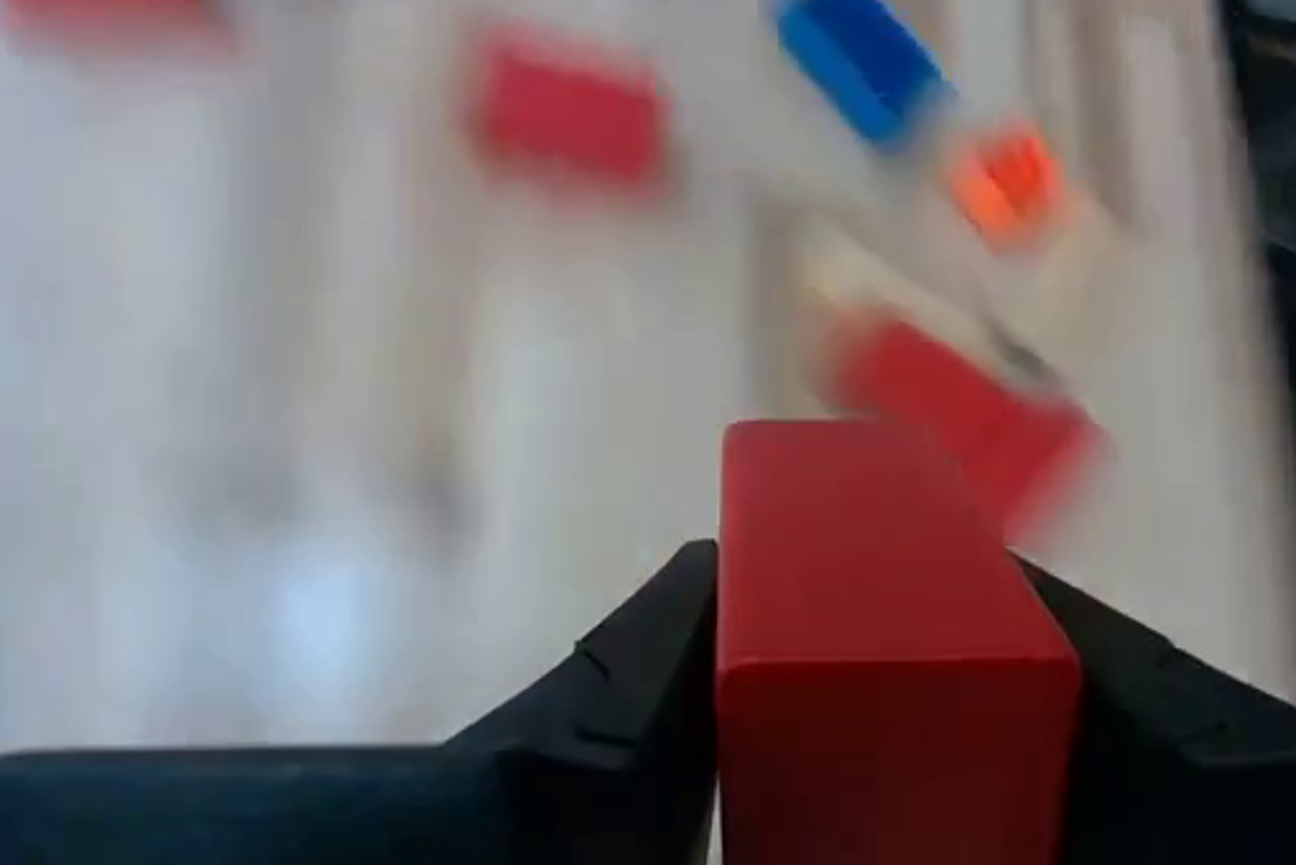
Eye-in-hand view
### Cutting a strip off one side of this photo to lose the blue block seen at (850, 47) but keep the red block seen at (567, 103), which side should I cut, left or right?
right

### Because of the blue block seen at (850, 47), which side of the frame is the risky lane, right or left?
right

